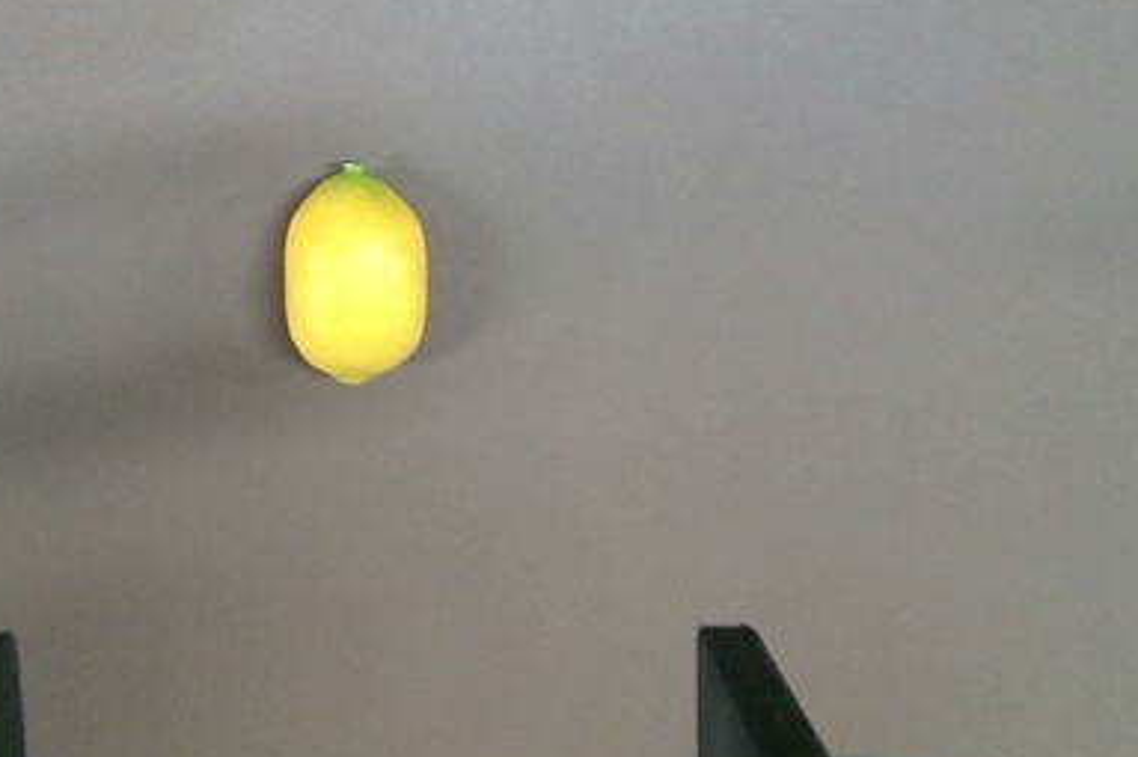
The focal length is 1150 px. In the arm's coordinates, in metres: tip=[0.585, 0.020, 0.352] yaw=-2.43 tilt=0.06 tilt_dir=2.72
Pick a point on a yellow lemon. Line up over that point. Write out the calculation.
Yellow lemon: at (355, 238)
Spot straight below the gripper: (385, 251)
Offset right in the image: about -0.012 m
Offset up in the image: about 0.005 m
Image right, in the arm's axes = (cos(yaw), sin(yaw)) = (cos(-2.43), sin(-2.43)) = (-0.757, -0.653)
Image up, in the arm's axes = (-sin(yaw), cos(yaw)) = (0.653, -0.757)
Move = offset right * image right + offset up * image up = -0.012 * (-0.757, -0.653) + 0.005 * (0.653, -0.757) = (0.012, 0.004) m
Goal = tip + move = (0.585, 0.020) + (0.012, 0.004) = (0.597, 0.024) m
Length of the move = sqrt(0.012^2 + 0.004^2) = 0.013 m
Lined up before the move (within 0.02 m)? 0.013 < 0.02, so yes
